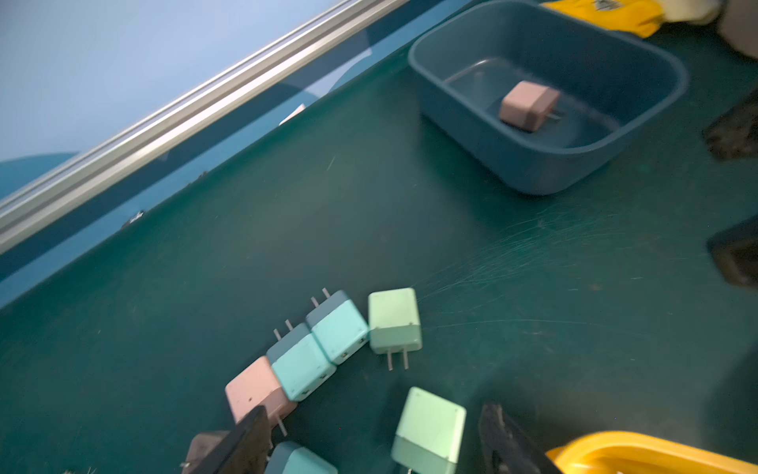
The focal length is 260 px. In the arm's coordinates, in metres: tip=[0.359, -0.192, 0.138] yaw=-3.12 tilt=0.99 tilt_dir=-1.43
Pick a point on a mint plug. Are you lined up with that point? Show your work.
Mint plug: pixel (430, 426)
Spot straight below the gripper: (401, 407)
Offset right in the picture ≈ 0.019 m
Offset up in the picture ≈ -0.010 m
Picture right, in the arm's axes = (cos(yaw), sin(yaw)) = (cos(-3.12), sin(-3.12)) = (-1.000, -0.022)
Picture up, in the arm's axes = (-sin(yaw), cos(yaw)) = (0.022, -1.000)
Move = offset right · picture right + offset up · picture up = 0.019 · (-1.000, -0.022) + (-0.010) · (0.022, -1.000) = (-0.019, 0.010) m
Target = tip + move = (0.359, -0.192) + (-0.019, 0.010) = (0.340, -0.182) m
Distance to move = √((-0.019)² + 0.010²) = 0.021 m
Lined up (within 0.02 m)? 0.021 ≥ 0.02, so no
